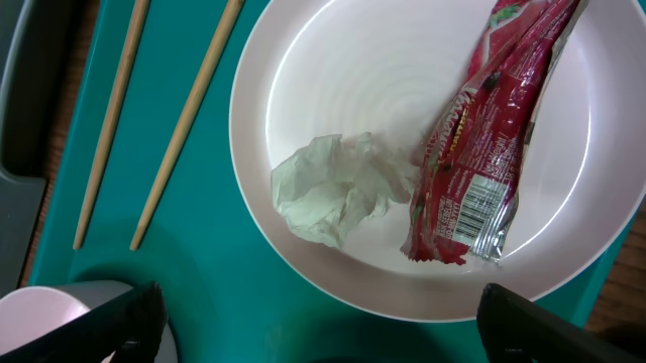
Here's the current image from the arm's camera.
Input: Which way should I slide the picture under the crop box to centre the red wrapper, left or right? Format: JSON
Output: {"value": "left"}
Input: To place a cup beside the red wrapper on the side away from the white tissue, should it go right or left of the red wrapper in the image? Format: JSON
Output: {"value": "right"}
